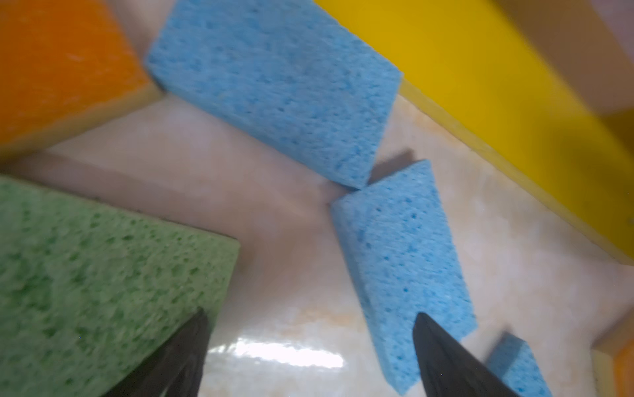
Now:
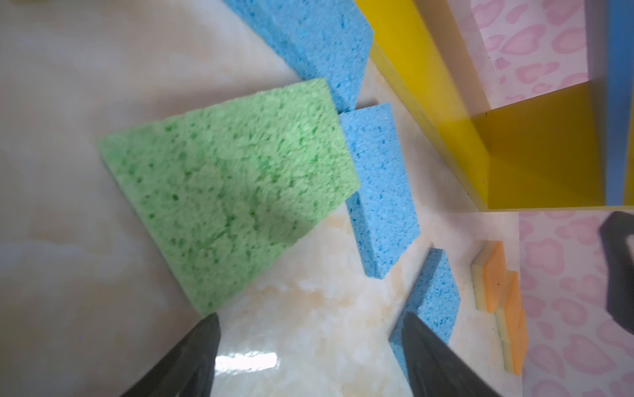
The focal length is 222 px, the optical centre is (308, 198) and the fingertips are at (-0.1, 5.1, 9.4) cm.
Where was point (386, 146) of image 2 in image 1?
[418, 220]
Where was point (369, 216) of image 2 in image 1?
[384, 319]
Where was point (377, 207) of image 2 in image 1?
[399, 304]
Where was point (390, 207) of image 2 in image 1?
[421, 300]
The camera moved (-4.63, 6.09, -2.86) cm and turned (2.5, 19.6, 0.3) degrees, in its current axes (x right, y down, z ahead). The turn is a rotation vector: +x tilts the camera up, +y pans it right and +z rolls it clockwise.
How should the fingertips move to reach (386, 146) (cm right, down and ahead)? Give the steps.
Match in image 1: (418, 220)
Lens distortion: small
Without the rotation = (418, 220) rotated by (-2.5, -19.6, -0.3) degrees = (335, 227)
Shift in y = 227 - 146 = 81 px
Pixels from centre = 227 - 198 = 29 px
Depth = (focal length * move down - pixels from centre * move ahead) / shift = (222 * 6.09 - 29 * (-2.86)) / 81 = (1351.98 - (-82.94)) / 81 = 1434.92 / 81 = 17.7 cm
Right of the camera ≈ 6.2 cm
Down from the camera ≈ -3.9 cm
Offset = (right, down, depth) - fingertips = (6.2, -3.9, 17.7) - (-0.1, 5.1, 9.4) = (6.3, -9.0, 8.3) cm
Between the fingers? no
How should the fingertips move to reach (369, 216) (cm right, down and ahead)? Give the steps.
Match in image 1: (384, 319)
Lens distortion: small
Without the rotation = (384, 319) rotated by (-2.5, -19.6, -0.3) degrees = (307, 325)
Shift in y = 325 - 216 = 109 px
Pixels from centre = 325 - 198 = 127 px
Depth = (focal length * move down - pixels from centre * move ahead) / shift = (222 * 6.09 - 127 * (-2.86)) / 109 = (1351.98 - (-363.22)) / 109 = 1715.2 / 109 = 15.7 cm
Right of the camera = (x - centre x) * depth / focal length = (369 - 308) * 15.7 / 222 = 4.3 cm
Down from the camera = (y - centre y) * depth / focal length = (216 - 198) * 15.7 / 222 = 1.3 cm
Offset = (right, down, depth) - fingertips = (4.3, 1.3, 15.7) - (-0.1, 5.1, 9.4) = (4.4, -3.8, 6.3) cm
Between the fingers? no
